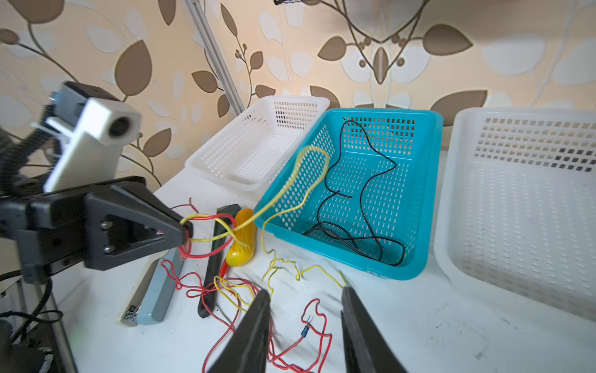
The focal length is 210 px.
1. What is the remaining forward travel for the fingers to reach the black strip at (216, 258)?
Depth-wise, along the approach, the black strip at (216, 258) lies in front of the fingers by 10 in.
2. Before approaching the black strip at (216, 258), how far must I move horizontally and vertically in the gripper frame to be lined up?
To center the black strip at (216, 258) on the tool axis, the gripper moves 7 in left and 9 in down.
